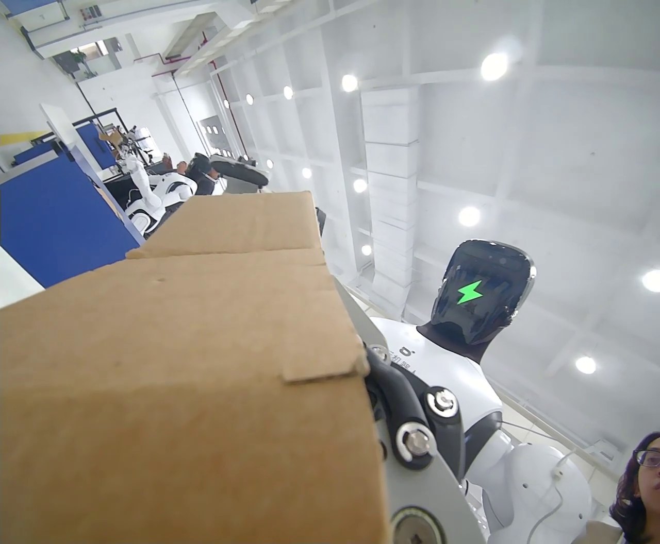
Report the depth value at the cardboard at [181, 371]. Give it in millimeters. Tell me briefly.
The estimated depth of the cardboard at [181, 371] from the camera is 53 millimeters.
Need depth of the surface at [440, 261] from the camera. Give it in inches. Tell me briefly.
The surface at [440, 261] sits 221.8 inches from the camera.
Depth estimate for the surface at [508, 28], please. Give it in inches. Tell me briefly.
The surface at [508, 28] sits 113.6 inches from the camera.
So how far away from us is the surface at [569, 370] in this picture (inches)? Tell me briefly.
Along the camera's viewing axis, the surface at [569, 370] is 173.8 inches out.
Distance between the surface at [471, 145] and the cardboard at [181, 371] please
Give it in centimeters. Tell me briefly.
Between the surface at [471, 145] and the cardboard at [181, 371], the distance is 526.0 centimeters.
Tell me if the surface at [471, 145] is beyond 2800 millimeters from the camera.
Yes.
